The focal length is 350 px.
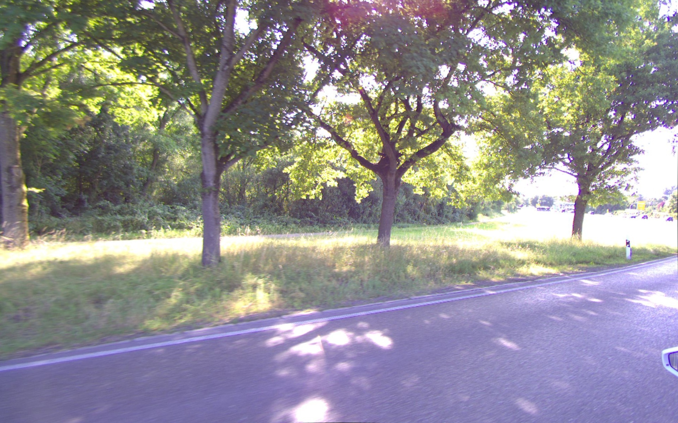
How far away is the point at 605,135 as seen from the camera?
1944 centimetres

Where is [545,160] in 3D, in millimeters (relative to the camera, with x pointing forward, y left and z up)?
(20023, -11715, 2944)

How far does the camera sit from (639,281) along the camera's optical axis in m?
8.29

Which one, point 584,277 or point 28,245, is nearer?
point 584,277

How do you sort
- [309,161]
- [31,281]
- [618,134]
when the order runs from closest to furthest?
[31,281], [309,161], [618,134]

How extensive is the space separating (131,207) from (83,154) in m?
4.88

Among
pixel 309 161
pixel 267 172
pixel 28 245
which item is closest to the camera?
pixel 28 245

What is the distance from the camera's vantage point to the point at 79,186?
75.1 ft

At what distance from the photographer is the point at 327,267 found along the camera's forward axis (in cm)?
868

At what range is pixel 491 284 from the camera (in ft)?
25.0

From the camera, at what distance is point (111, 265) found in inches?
316

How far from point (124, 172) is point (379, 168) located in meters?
20.1

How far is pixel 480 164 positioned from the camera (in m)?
22.9

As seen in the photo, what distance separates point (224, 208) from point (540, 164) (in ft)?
72.7

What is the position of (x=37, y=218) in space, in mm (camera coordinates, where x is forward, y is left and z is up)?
(17093, 14948, -193)

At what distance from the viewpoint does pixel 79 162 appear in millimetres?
21652

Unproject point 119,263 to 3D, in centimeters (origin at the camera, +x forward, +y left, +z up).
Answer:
(824, 527, -114)

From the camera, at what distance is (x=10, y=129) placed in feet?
34.2

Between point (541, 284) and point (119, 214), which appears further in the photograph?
point (119, 214)

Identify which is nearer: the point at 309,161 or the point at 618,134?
the point at 309,161

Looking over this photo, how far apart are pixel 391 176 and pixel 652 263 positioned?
30.9 ft

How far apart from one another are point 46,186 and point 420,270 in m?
18.9

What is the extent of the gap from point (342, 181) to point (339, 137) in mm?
19588
